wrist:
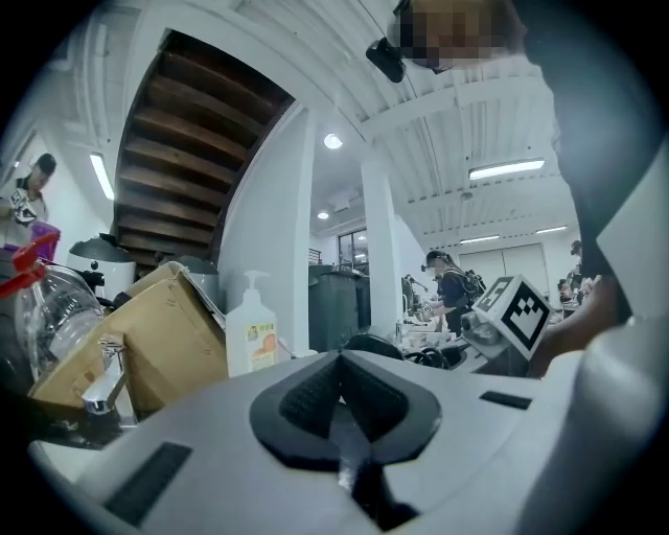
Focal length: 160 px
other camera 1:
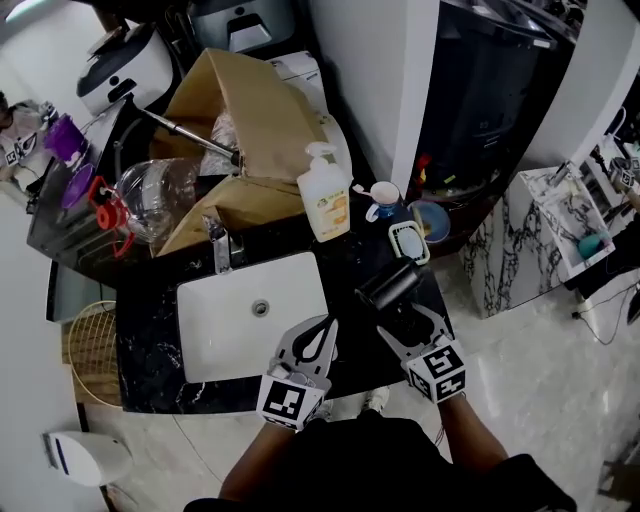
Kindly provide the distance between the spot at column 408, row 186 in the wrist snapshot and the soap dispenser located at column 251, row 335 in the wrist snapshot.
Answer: The straight-line distance between the spot at column 408, row 186 in the wrist snapshot and the soap dispenser located at column 251, row 335 in the wrist snapshot is 2.91 meters.
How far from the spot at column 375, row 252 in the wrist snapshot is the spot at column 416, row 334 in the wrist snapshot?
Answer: The estimated distance from the spot at column 375, row 252 in the wrist snapshot to the spot at column 416, row 334 in the wrist snapshot is 0.79 meters.
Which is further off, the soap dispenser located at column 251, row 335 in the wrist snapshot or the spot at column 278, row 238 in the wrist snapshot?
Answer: As for the soap dispenser located at column 251, row 335 in the wrist snapshot and the spot at column 278, row 238 in the wrist snapshot, the farther away is the spot at column 278, row 238 in the wrist snapshot.
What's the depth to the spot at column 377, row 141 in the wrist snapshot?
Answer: Relative to the camera, the spot at column 377, row 141 in the wrist snapshot sits at a depth of 1.55 meters.
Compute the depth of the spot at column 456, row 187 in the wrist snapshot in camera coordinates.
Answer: From the look of it, the spot at column 456, row 187 in the wrist snapshot is 2.18 meters from the camera.
